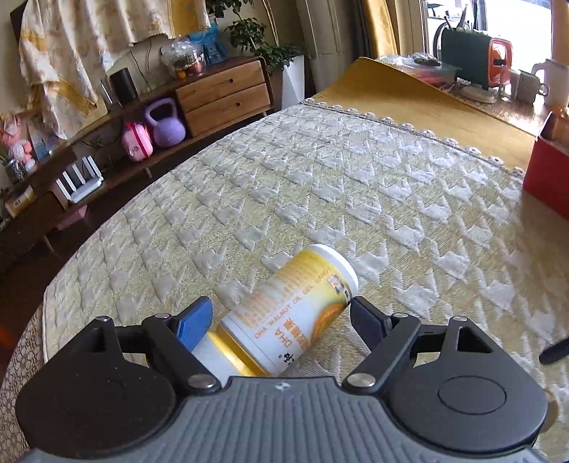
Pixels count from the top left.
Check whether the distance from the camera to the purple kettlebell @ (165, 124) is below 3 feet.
no
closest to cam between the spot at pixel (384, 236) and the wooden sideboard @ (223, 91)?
the spot at pixel (384, 236)
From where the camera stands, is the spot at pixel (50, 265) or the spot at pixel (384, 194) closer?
the spot at pixel (384, 194)
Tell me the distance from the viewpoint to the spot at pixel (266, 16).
4.2 feet
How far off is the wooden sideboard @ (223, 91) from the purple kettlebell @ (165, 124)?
1.2 feet
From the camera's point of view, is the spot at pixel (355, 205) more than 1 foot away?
no
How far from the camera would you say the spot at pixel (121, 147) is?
4.5 feet
